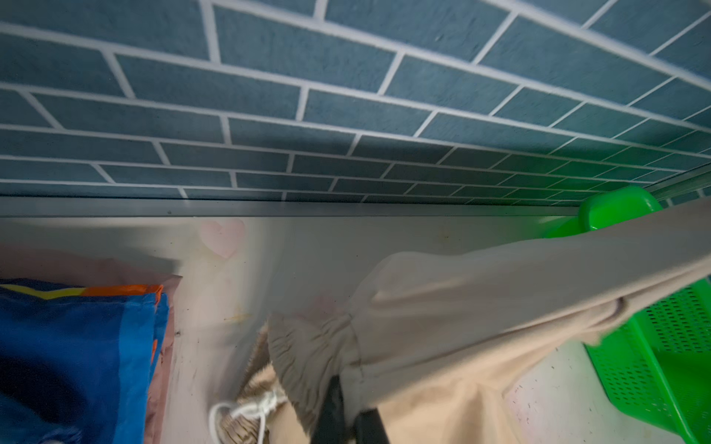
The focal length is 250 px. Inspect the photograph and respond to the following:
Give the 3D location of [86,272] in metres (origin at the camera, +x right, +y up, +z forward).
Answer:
(-0.273, -0.032, 0.260)

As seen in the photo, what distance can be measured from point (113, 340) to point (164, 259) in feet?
0.364

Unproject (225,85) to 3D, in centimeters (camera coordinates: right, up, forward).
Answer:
(-9.0, 10.7, 18.5)

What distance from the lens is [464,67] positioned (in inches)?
7.66

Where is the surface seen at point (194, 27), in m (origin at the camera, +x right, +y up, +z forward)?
(-0.089, 0.116, 0.146)

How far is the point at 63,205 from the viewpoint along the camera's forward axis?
10.79 inches

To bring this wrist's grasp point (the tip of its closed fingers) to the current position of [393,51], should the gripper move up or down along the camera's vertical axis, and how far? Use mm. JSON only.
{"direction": "up", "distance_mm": 175}

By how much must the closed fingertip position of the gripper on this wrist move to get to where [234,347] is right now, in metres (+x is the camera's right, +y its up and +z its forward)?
(-0.127, -0.065, 0.190)

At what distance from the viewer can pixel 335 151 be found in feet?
0.908

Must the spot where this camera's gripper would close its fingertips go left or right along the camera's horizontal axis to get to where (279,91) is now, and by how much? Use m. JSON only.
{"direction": "left", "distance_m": 0.053}

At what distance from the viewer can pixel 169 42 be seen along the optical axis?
15.1 centimetres

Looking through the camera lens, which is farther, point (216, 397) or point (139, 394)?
point (216, 397)

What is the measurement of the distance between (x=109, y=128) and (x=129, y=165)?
53 millimetres

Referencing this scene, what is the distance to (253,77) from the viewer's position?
0.180 meters

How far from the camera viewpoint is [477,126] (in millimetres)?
268

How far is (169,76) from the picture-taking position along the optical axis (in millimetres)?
171

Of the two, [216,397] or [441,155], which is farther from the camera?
[441,155]

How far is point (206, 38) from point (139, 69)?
53mm

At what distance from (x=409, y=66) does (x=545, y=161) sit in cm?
29.8

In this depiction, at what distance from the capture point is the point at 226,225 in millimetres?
321

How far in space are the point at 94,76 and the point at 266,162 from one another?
5.50 inches

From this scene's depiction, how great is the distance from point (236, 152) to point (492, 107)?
0.855 ft

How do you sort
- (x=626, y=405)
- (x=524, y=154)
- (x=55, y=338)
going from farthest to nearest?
(x=626, y=405)
(x=524, y=154)
(x=55, y=338)

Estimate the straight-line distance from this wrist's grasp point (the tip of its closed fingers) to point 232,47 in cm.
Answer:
19.3

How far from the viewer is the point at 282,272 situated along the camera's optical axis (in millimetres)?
327

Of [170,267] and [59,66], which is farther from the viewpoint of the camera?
[170,267]

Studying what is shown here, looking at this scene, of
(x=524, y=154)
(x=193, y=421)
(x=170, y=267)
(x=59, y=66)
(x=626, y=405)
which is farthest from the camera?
(x=626, y=405)
